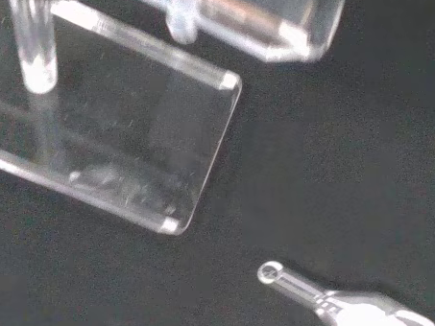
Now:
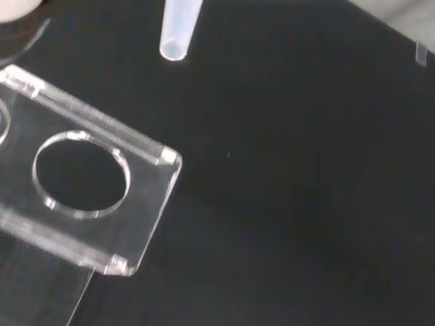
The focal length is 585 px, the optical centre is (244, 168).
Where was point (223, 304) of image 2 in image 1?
[412, 147]
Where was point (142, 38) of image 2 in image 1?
out of view
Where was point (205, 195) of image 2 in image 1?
out of view
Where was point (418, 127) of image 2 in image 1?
out of view
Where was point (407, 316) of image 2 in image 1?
out of view
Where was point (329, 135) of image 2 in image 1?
out of view
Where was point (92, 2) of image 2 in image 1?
out of view
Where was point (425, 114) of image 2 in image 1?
out of view
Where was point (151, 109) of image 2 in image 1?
out of view
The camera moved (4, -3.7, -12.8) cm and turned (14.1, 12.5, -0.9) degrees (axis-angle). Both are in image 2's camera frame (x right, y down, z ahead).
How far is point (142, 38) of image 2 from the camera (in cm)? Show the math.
Match in image 1: out of view, so can't triangulate
Depth by eye ≈ 59.9 cm
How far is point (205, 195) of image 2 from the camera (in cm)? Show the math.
Match in image 1: out of view, so can't triangulate
Depth by eye ≈ 54.2 cm
